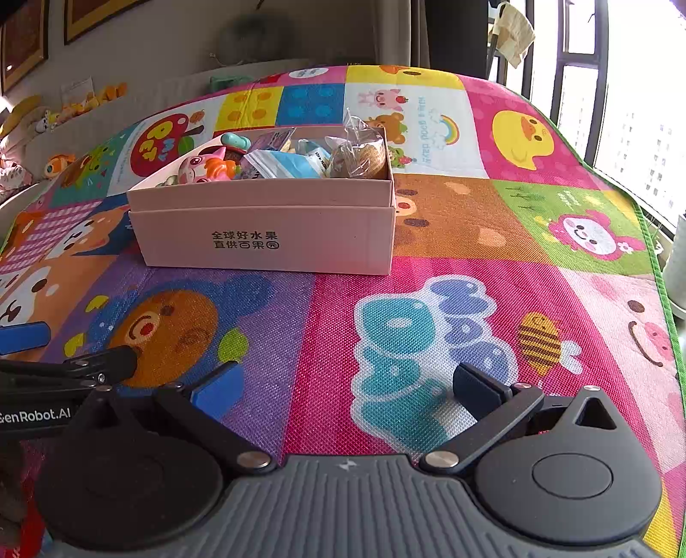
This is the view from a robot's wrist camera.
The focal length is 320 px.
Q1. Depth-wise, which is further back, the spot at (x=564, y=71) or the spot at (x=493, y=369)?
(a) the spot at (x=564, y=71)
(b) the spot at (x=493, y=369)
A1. a

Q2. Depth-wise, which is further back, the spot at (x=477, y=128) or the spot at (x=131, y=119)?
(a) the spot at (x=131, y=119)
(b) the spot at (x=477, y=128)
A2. a

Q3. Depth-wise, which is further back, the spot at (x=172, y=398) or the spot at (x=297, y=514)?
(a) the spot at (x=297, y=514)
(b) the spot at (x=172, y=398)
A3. b

